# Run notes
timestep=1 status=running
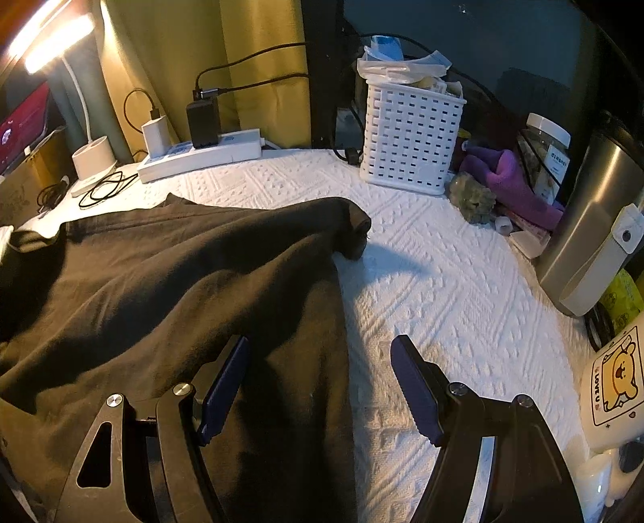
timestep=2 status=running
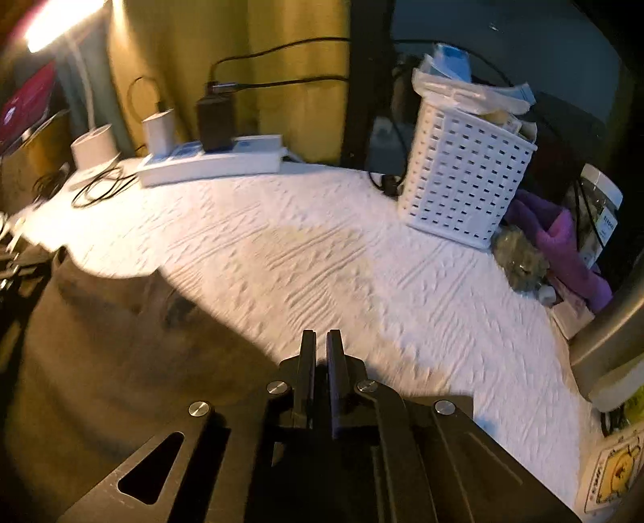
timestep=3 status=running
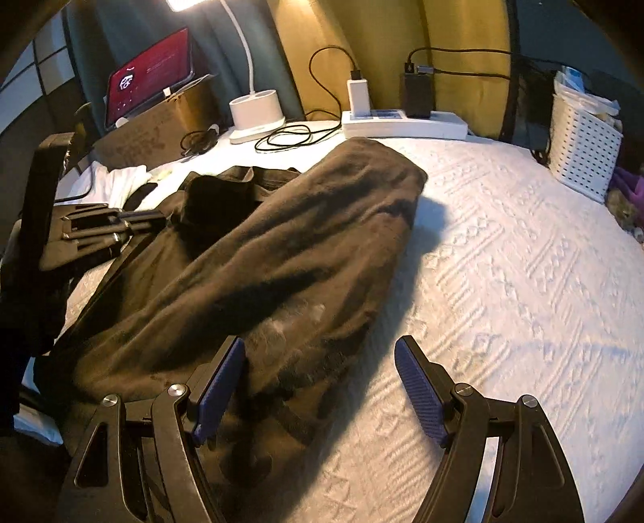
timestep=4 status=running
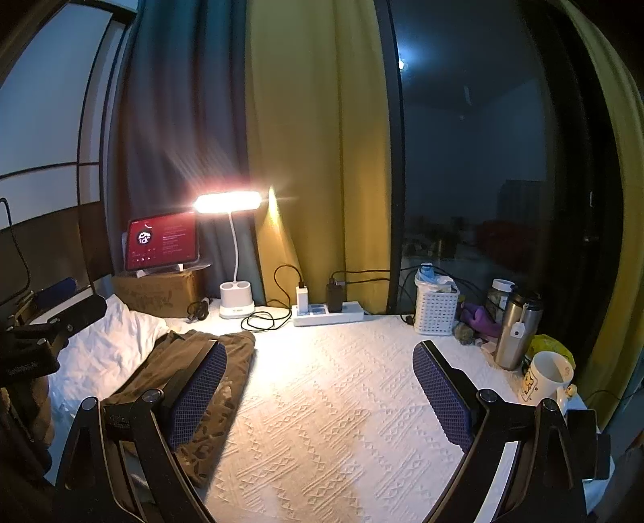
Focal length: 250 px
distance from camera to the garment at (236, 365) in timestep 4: 0.434 m
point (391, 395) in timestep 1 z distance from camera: 0.116 m
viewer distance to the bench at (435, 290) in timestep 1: 0.162 m
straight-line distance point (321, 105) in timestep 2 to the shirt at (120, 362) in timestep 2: 0.284 m
